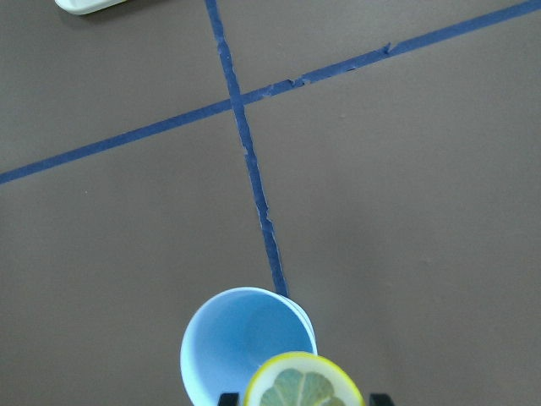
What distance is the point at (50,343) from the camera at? Somewhere near 32.9 centimeters.
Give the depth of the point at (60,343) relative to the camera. Estimated at 32.7 centimeters.
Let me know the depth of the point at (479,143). Somewhere near 28.7 centimeters.
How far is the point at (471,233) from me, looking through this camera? The depth is 27.9 centimeters.
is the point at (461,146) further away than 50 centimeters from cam No
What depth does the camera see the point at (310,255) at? Estimated at 29.8 centimeters.
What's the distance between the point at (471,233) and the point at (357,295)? About 9.3 centimeters, straight-line.
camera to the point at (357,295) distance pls 28.7 centimeters.
